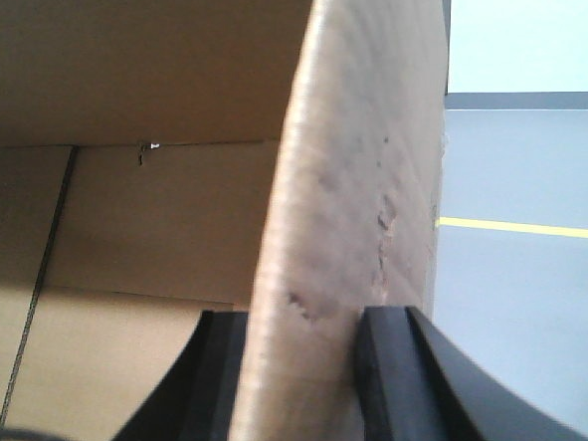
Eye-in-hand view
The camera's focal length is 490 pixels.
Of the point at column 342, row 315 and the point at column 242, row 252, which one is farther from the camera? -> point at column 242, row 252
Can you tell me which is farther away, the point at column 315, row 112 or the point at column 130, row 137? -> point at column 130, row 137
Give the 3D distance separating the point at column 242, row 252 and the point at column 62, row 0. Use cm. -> 20.2
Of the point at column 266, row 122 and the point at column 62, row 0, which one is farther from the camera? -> point at column 266, row 122
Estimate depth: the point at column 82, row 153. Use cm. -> 44.2
